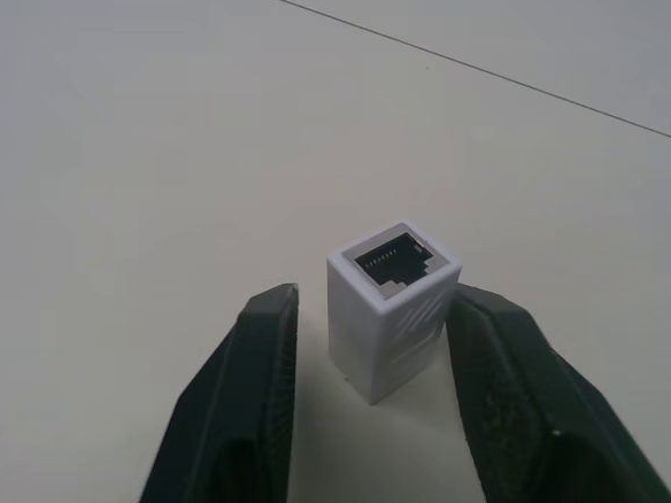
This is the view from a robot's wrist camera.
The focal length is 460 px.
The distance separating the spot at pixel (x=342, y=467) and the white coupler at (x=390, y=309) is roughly 34 millimeters.
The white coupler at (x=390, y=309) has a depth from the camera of 77 millimeters.
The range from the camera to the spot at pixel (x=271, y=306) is 82 millimeters.
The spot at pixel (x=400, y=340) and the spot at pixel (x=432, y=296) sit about 11 millimeters from each other.
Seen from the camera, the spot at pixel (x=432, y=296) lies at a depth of 84 millimeters.
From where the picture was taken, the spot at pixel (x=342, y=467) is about 86 millimeters away.
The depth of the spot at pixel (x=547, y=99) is 195 millimeters.
